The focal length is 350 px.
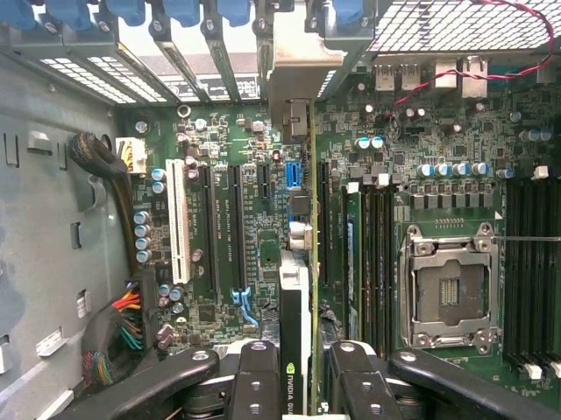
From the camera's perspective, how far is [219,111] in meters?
0.244

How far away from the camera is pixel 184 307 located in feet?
0.832

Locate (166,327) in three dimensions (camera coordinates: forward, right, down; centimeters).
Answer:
(24.9, -8.2, 8.3)

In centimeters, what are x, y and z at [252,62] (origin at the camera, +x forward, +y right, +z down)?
(16.6, -1.3, -7.3)

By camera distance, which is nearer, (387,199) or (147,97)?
(147,97)

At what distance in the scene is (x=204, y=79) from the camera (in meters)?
0.190

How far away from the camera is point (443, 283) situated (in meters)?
0.257

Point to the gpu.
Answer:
(296, 307)

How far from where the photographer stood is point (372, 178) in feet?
0.780

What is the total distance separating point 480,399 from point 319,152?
0.192m

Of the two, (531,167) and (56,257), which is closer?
(56,257)

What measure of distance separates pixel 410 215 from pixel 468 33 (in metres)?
0.121

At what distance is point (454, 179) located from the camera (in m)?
0.253

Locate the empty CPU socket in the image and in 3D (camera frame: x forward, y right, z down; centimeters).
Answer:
(450, 292), at (25.8, 12.8, 5.9)

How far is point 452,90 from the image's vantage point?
22.7 cm

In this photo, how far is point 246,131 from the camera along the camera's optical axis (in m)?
0.245

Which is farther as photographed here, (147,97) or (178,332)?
(178,332)

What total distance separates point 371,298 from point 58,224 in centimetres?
20.6

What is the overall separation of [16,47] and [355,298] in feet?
0.732
